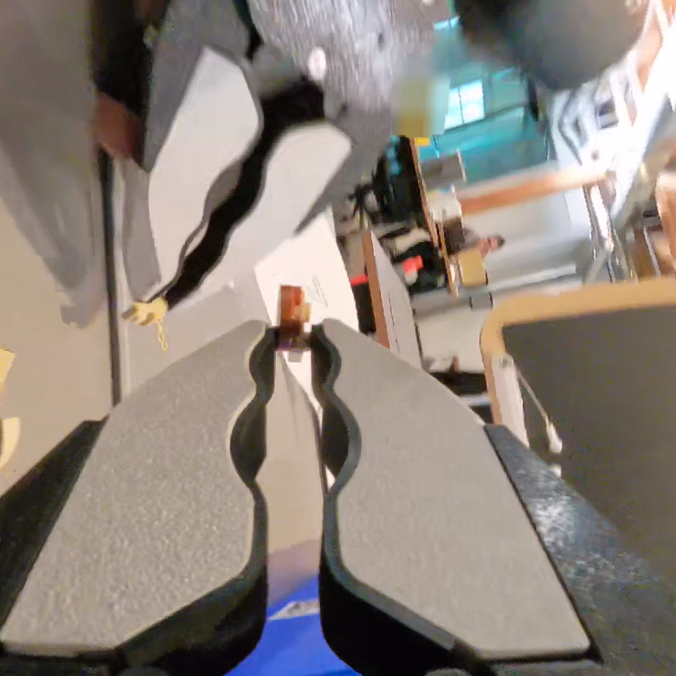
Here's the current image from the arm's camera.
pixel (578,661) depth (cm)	6.3
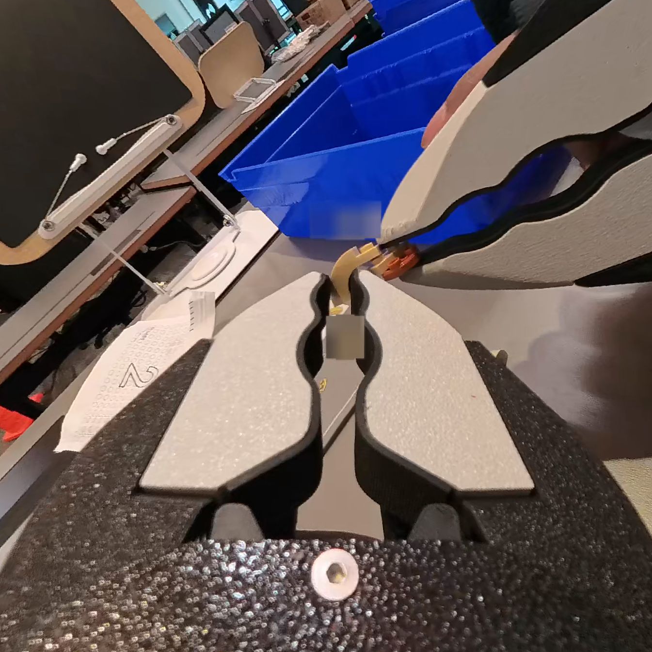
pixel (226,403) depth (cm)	7.9
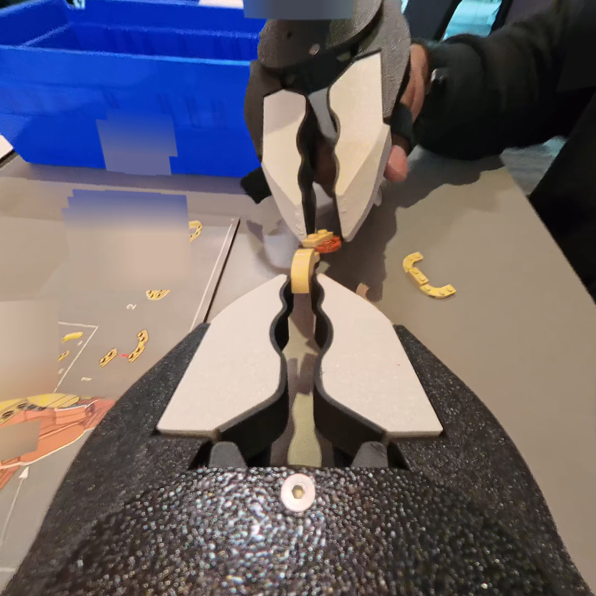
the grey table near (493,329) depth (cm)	20.4
